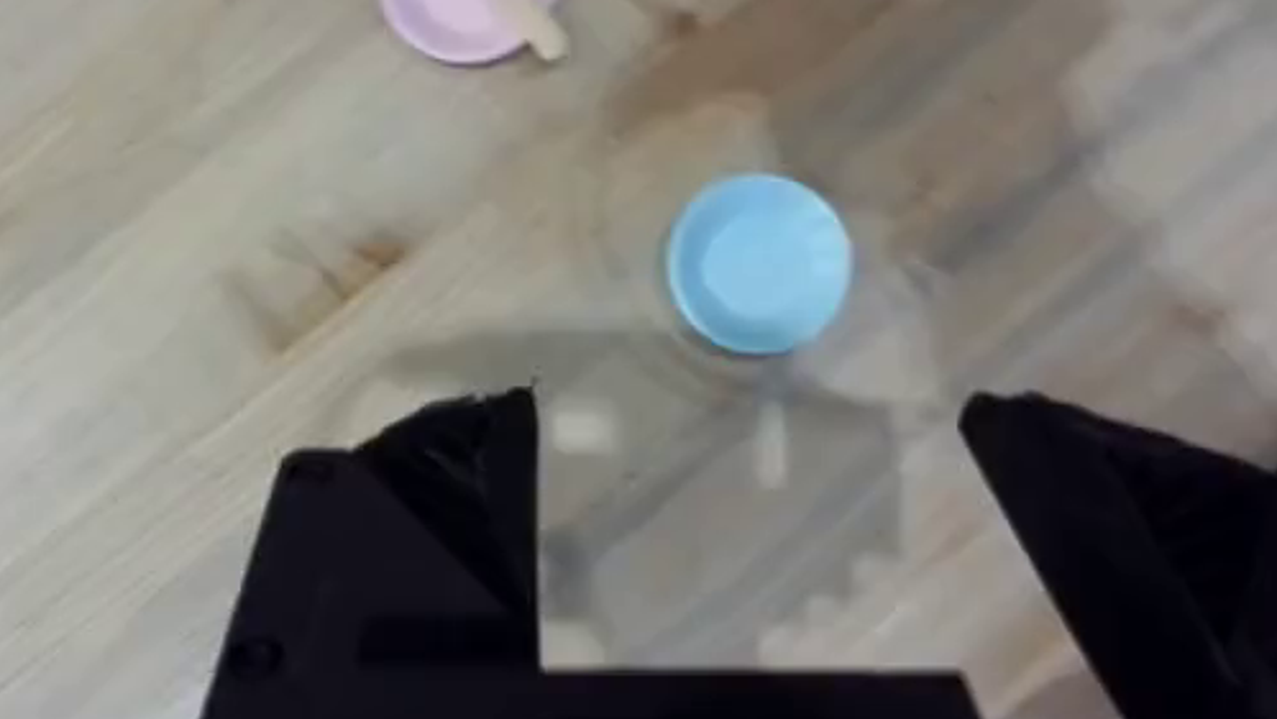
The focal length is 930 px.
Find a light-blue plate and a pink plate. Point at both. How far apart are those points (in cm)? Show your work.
Light-blue plate: pixel (761, 254), depth ~ 41.1 cm
Pink plate: pixel (441, 16), depth ~ 42.1 cm
Difference in the image plane ~ 17.9 cm
Depth difference = 42.1 - 41.1 = 1.0 cm
Straight-line distance = sqrt(difference in the image plane**2 + depth difference**2) = sqrt(17.9**2 + 1.0**2) = 17.9 cm
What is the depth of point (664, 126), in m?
0.420
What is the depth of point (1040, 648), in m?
0.402
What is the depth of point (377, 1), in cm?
42.6
